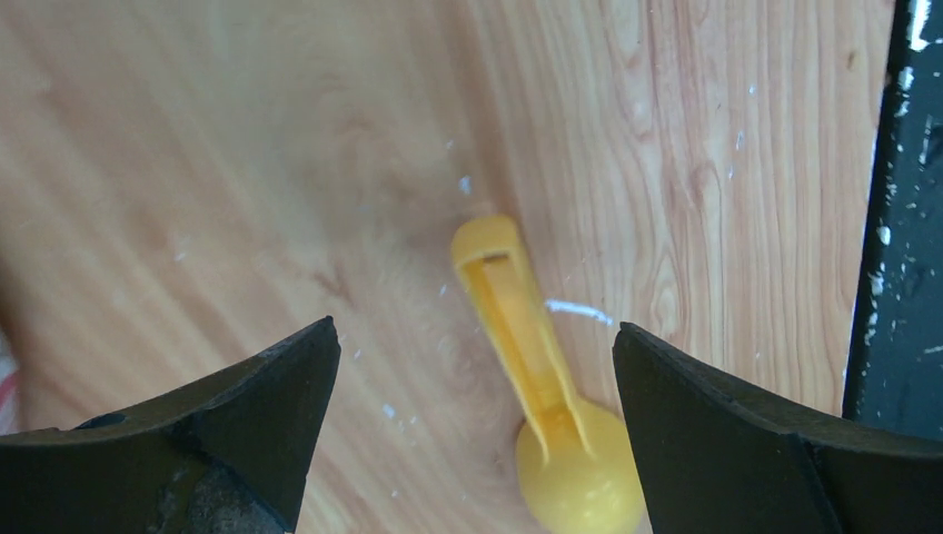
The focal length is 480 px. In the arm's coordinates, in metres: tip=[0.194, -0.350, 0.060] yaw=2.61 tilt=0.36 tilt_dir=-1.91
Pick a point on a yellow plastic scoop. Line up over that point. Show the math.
Yellow plastic scoop: pixel (581, 488)
Going straight down, the gripper lands at: (481, 283)
Gap right in the image ≈ 0.046 m
Gap up in the image ≈ -0.095 m
Image right, in the arm's axes = (cos(yaw), sin(yaw)) = (cos(2.61), sin(2.61)) = (-0.862, 0.507)
Image up, in the arm's axes = (-sin(yaw), cos(yaw)) = (-0.507, -0.862)
Move = gap right × image right + gap up × image up = 0.046 × (-0.862, 0.507) + (-0.095) × (-0.507, -0.862) = (0.009, 0.105) m
Goal = tip + move = (0.194, -0.350) + (0.009, 0.105) = (0.203, -0.245) m
Length of the move = √(0.009² + 0.105²) = 0.105 m
Lined up to begin with (within 0.02 m)? 0.105 ≥ 0.02, so no
